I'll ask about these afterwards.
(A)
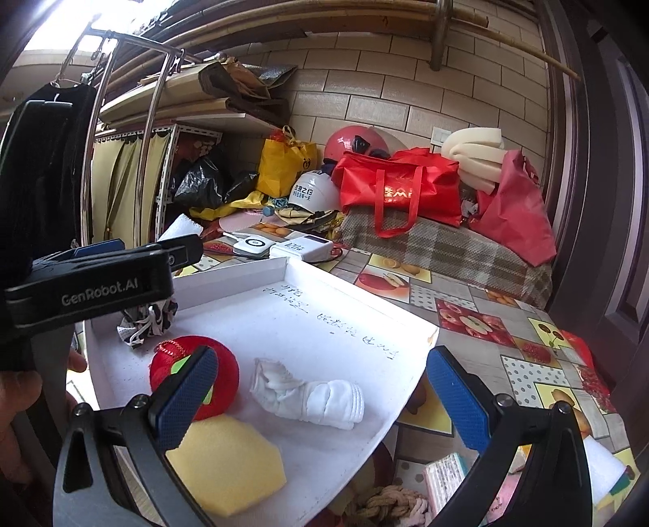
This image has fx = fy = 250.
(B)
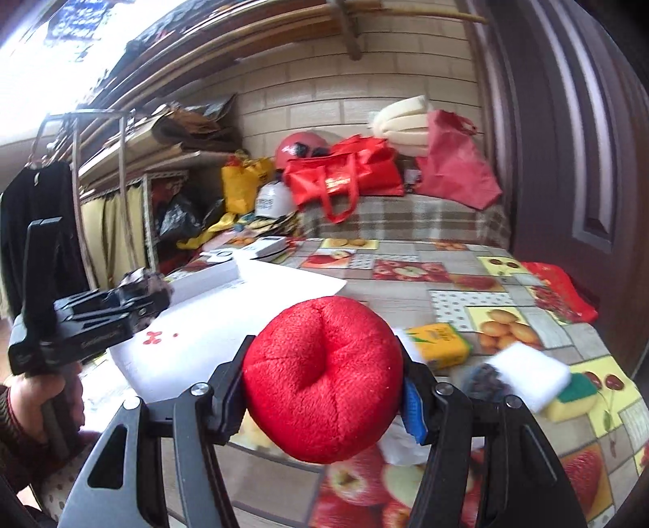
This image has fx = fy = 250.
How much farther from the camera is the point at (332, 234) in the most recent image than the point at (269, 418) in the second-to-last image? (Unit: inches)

27.7 inches

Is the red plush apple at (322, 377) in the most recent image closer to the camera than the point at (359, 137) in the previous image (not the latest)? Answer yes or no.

yes

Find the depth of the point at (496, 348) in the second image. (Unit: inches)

9.7 inches

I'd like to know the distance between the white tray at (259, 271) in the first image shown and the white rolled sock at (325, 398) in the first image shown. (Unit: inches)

9.0 inches

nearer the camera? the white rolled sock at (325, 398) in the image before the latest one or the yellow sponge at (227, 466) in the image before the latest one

the yellow sponge

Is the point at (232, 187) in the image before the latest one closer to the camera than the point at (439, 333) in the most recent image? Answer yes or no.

no

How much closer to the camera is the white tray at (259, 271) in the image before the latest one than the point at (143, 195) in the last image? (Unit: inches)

22.5 inches

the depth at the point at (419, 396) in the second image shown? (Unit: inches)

2.8 inches

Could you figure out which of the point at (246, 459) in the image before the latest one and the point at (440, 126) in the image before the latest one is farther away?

the point at (440, 126) in the image before the latest one

